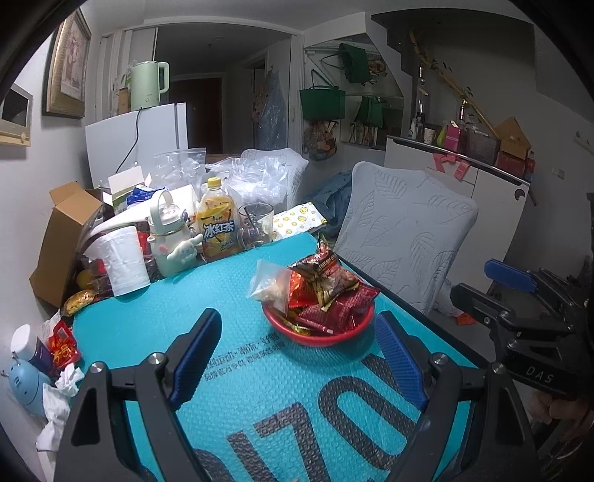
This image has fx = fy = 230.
which is nearer, the white cartoon flask at pixel column 169, row 237 or the grey chair at pixel column 405, row 234
Answer:
white cartoon flask
Please tell me the depth of the counter at pixel column 156, row 334 as seen from the camera. Use cm. Digits only.
Answer:
32.5
Please compare the teal mat at pixel column 260, row 389 and the iced-tea bottle at pixel column 217, row 223 and say which is nearer to the camera.
Answer:
teal mat
Between the paper roll at pixel column 124, row 260 and the spot at column 408, row 72, which is further from where the shot was taken?
Answer:
spot at column 408, row 72
Now find how far the paper roll at pixel column 124, row 260 is from the spot at column 317, row 62. Use cm. Digits only.
Answer:
229.2
